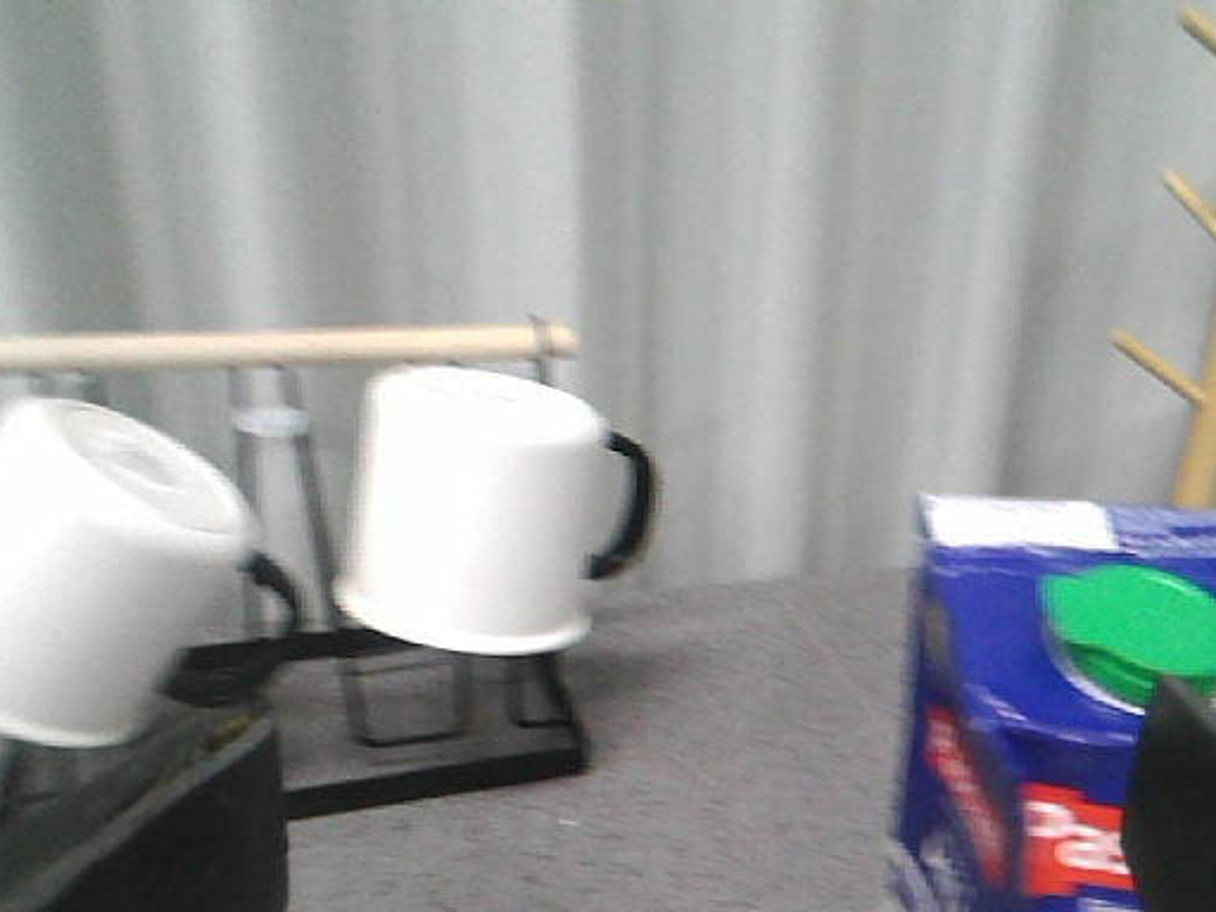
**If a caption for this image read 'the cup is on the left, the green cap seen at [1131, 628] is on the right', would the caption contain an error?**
No.

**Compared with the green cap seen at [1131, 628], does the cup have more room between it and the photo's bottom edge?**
Yes.

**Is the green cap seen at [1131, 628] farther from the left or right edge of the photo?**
Left.

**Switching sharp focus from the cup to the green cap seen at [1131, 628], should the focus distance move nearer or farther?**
Nearer.

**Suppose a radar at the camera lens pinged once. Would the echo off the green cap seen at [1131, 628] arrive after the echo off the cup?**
No.

